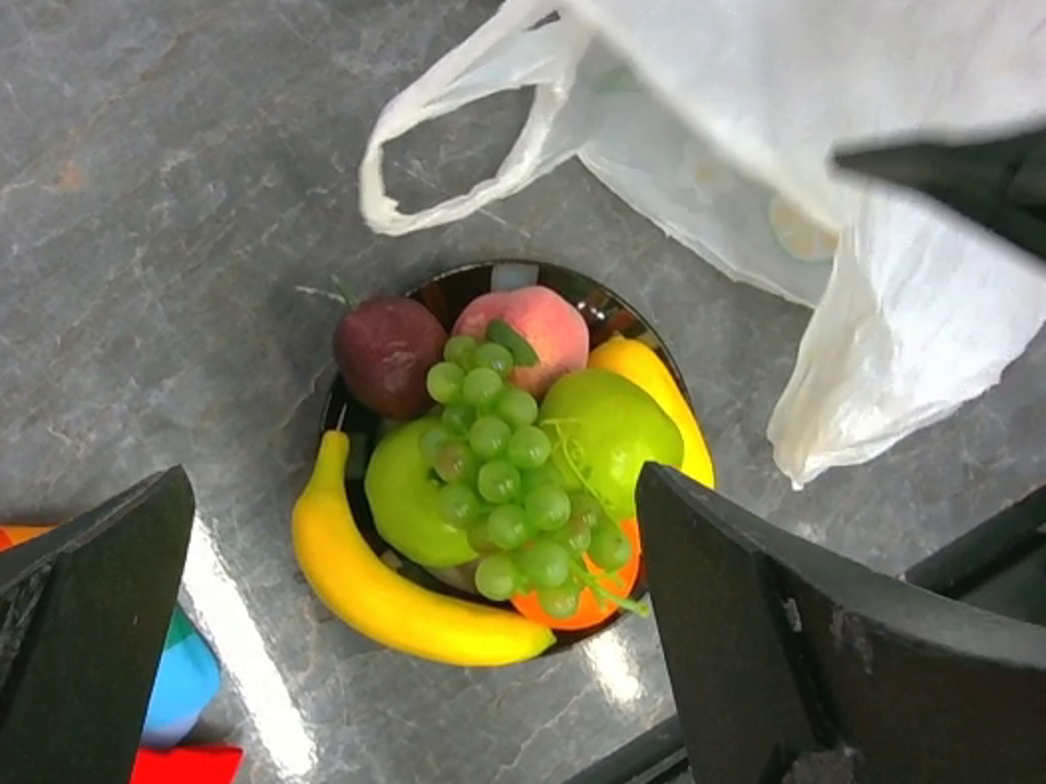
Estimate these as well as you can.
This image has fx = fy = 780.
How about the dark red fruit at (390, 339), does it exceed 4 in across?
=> No
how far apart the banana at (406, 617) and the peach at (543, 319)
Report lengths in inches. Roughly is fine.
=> 6 in
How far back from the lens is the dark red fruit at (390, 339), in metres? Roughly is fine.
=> 0.37 m
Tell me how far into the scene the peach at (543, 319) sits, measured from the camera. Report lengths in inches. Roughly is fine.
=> 15 in
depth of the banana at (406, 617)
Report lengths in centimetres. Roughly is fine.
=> 39 cm
